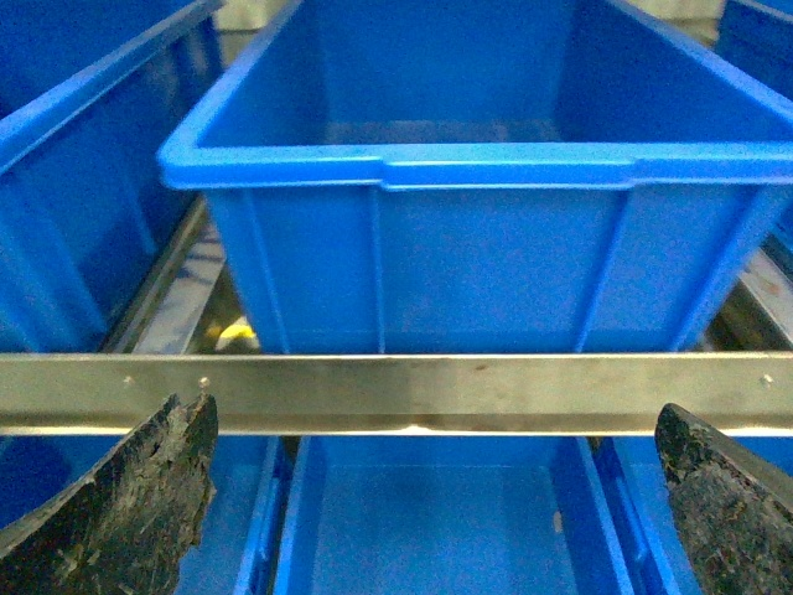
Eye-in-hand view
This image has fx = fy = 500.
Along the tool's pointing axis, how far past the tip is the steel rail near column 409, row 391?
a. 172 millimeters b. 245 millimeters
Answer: a.
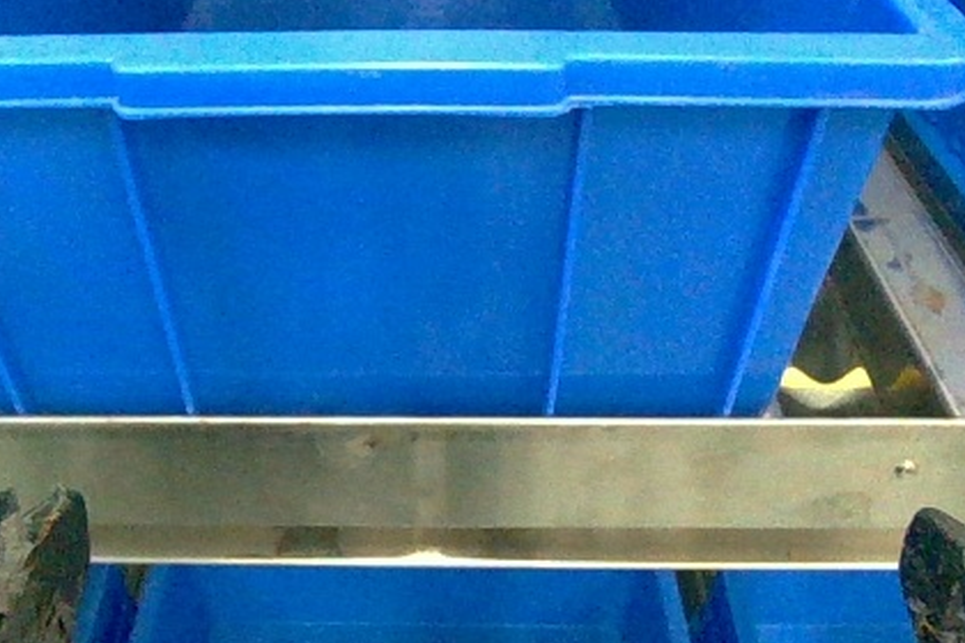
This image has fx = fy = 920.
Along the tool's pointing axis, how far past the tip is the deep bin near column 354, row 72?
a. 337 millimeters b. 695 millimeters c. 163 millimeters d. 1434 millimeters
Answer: c.
